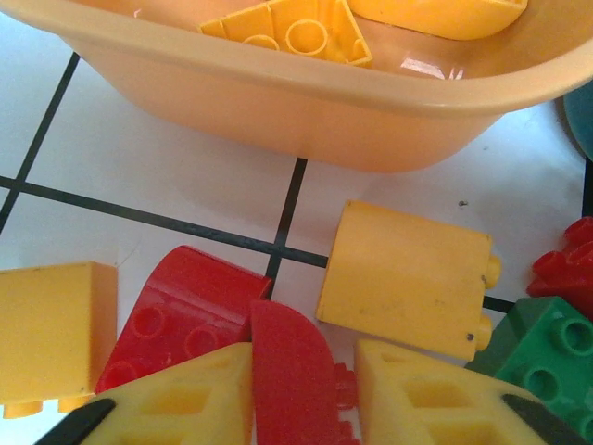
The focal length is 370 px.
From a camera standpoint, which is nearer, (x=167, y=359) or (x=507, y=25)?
(x=167, y=359)

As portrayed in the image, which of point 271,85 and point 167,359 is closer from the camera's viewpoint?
point 271,85

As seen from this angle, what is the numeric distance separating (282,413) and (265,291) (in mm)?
43

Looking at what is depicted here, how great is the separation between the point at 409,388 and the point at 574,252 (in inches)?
2.70

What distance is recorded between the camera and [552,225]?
4.84 inches

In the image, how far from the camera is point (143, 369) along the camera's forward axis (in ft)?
0.323

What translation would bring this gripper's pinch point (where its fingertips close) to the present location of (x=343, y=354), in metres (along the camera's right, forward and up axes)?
(0.013, 0.022, -0.006)

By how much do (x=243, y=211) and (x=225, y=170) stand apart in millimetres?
17

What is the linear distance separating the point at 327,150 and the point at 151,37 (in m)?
0.057

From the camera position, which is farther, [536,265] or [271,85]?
[536,265]

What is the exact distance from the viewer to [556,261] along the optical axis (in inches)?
4.10

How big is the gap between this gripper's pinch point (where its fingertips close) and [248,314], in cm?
2.0

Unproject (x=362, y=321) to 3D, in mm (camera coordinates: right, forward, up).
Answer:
(16, 88, -23)

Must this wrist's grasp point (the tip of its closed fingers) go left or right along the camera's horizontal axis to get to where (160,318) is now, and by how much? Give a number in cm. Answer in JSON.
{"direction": "left", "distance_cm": 4.0}

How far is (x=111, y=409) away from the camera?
61 millimetres

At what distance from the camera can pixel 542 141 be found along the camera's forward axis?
13.0 cm

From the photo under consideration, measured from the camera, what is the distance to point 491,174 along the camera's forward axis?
5.04 inches

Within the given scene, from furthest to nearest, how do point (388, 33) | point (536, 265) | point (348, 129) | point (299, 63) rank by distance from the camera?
point (388, 33) → point (536, 265) → point (348, 129) → point (299, 63)

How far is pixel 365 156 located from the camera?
0.108 metres

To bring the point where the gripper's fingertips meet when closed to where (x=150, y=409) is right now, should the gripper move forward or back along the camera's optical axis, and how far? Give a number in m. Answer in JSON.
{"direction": "back", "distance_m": 0.028}

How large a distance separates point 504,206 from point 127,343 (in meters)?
0.127

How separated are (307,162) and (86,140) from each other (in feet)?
0.275

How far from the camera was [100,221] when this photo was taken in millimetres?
129

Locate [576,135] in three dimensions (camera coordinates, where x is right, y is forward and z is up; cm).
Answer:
(9.5, 12.3, 3.1)

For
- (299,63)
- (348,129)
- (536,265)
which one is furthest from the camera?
(536,265)

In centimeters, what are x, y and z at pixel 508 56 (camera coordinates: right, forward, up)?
(7.1, 12.1, 5.7)

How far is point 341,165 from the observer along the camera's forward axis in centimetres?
12.3
